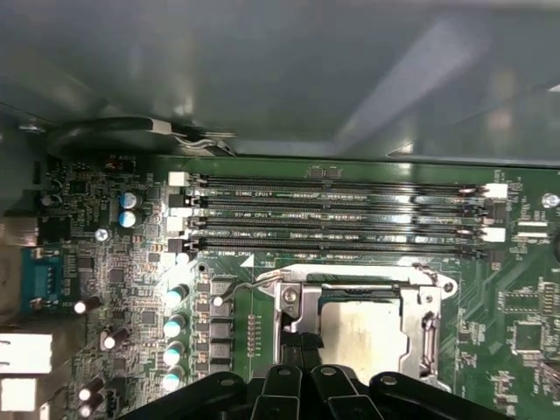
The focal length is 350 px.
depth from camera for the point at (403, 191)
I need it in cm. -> 17.6 centimeters, roughly.
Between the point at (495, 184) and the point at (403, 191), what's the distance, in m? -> Best guess: 0.041 meters.
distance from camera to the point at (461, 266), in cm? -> Estimated at 18.1 centimeters.
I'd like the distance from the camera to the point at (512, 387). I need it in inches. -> 7.2 inches from the camera.
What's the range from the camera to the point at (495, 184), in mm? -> About 162 millimeters from the camera.
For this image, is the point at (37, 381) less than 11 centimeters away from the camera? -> no
